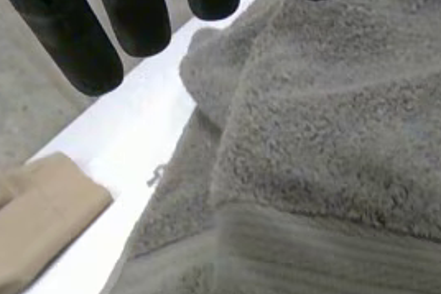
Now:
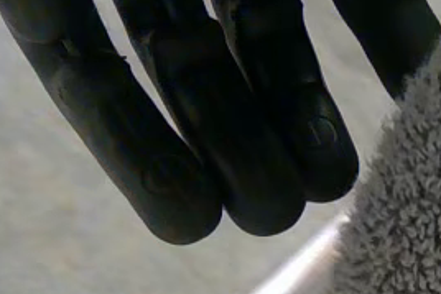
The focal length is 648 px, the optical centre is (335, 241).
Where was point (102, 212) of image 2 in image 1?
out of view
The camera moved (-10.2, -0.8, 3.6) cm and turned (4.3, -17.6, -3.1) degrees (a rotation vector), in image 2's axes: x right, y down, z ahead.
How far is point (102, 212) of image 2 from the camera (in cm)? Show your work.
In image 1: out of view, so can't triangulate
Depth ~ 57.0 cm
